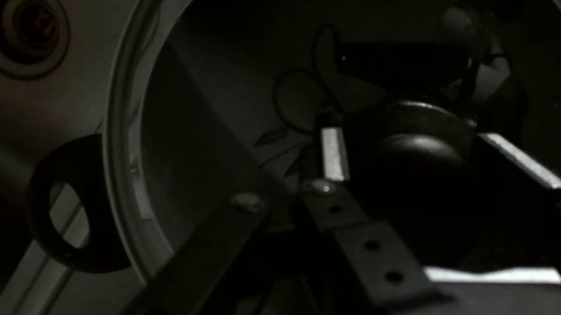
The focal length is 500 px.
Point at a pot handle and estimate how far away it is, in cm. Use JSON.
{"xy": [71, 166], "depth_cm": 28.7}
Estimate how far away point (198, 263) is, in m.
0.097
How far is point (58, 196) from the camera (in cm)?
41.6
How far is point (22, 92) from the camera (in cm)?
58.5
